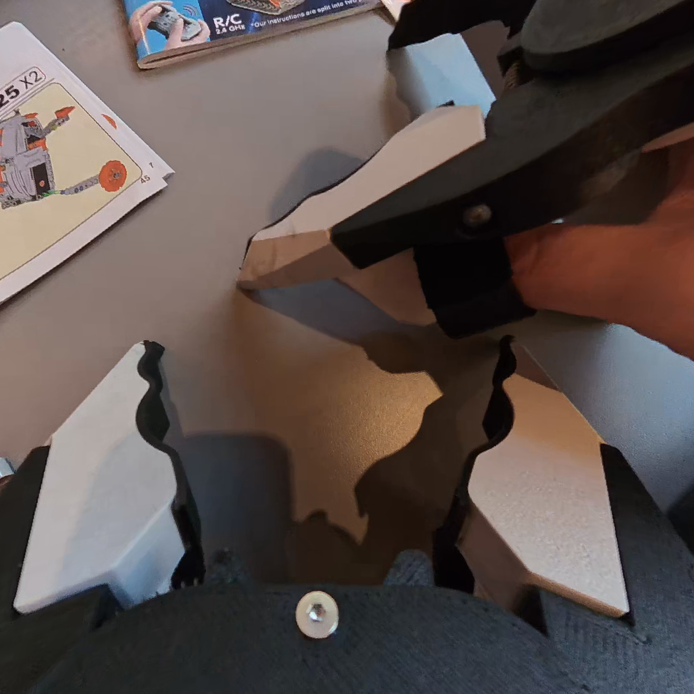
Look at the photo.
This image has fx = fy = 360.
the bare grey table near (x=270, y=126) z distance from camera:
171 mm.
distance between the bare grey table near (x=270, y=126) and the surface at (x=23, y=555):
179 mm.
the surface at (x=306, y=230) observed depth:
102 mm.
